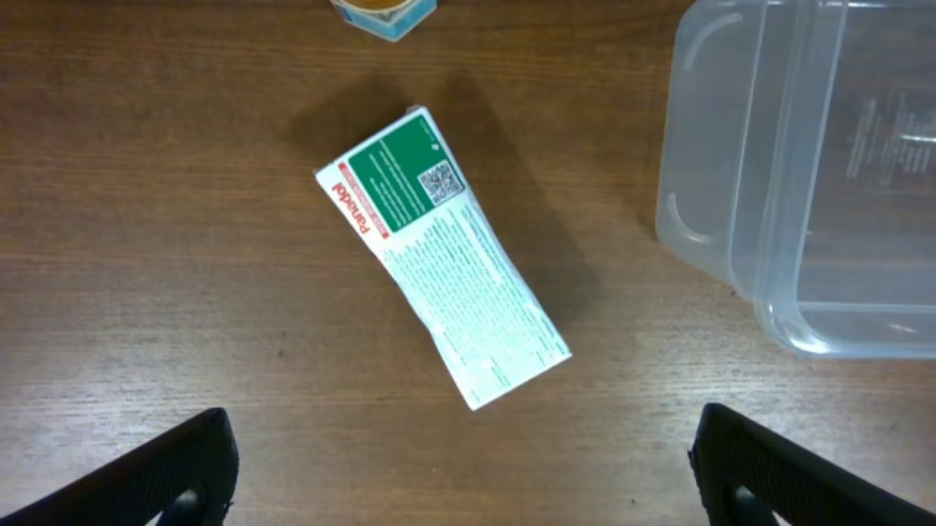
**The green label, left or right of the fingertips, and how much? Answer in centimetres.**
Left: 2.5 cm.

**In the end effector frame, what up/down move lines me up with the green label? Answer in centimetres.**
Up: 2.4 cm.

